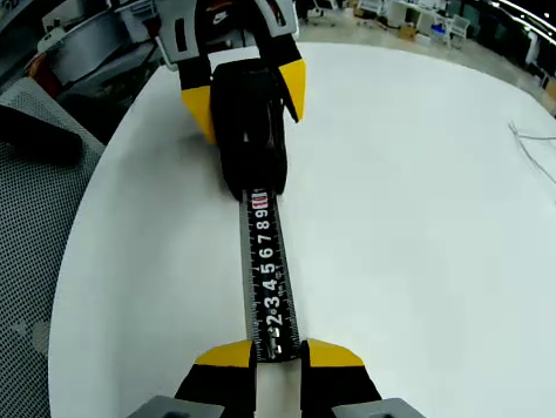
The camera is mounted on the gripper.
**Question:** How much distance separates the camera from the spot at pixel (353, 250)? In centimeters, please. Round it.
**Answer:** It's about 15 cm away.

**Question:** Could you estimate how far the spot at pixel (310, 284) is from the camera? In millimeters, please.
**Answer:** The camera is 138 mm from the spot at pixel (310, 284).

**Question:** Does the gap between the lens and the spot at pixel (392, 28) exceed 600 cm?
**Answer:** no

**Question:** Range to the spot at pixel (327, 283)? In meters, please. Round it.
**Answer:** About 0.14 m from the camera.

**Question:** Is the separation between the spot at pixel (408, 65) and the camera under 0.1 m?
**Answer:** no

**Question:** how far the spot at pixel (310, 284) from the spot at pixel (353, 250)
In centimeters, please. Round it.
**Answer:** It comes to 4 cm.

